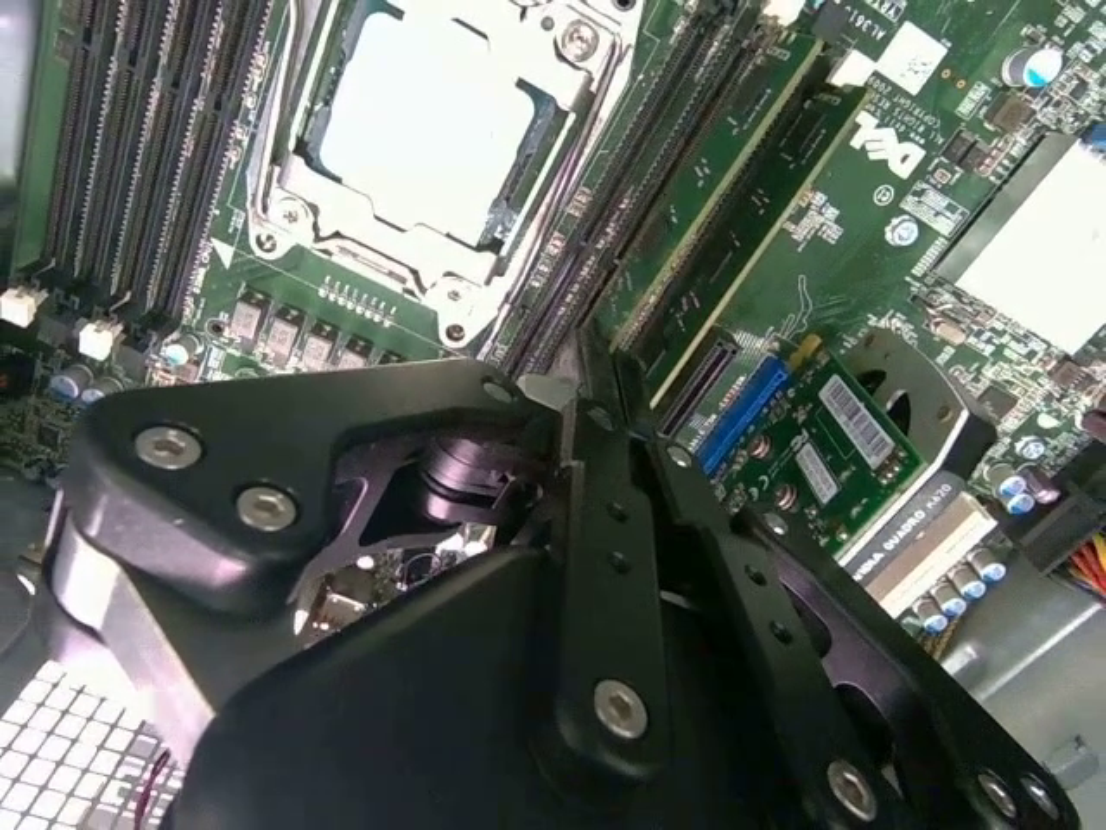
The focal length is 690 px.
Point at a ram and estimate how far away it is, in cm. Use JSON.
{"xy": [749, 223], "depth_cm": 16.1}
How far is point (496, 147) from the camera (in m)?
0.166
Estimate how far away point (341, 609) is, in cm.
23.0
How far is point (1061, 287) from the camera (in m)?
0.178
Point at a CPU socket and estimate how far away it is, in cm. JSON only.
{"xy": [424, 130], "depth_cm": 16.4}
